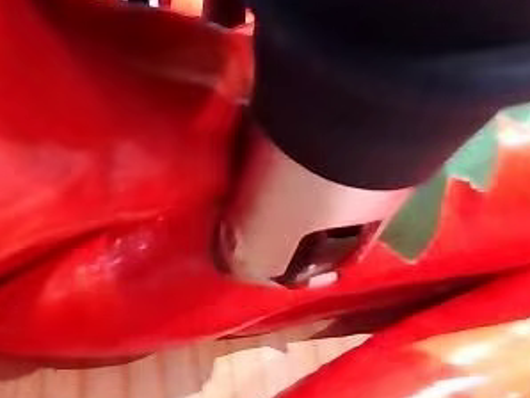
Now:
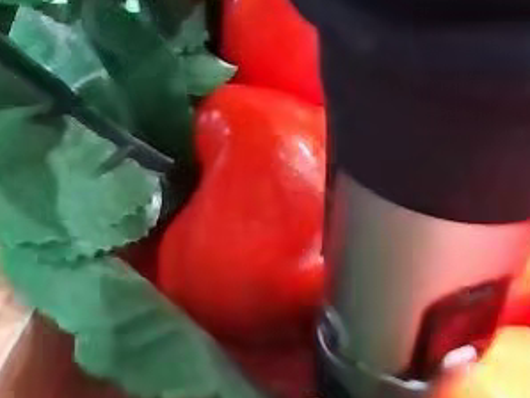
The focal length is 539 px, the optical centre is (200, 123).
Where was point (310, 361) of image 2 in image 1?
on the gripper
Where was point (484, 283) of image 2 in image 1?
on the gripper
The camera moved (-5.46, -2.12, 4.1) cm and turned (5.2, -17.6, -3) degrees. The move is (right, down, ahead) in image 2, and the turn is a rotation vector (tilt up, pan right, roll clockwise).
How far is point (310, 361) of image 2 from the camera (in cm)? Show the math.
Match in image 1: it moves with the camera, so can't triangulate
Depth by eye ≈ 10.0 cm
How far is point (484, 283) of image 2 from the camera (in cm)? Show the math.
Match in image 1: it moves with the camera, so can't triangulate
Depth by eye ≈ 7.2 cm
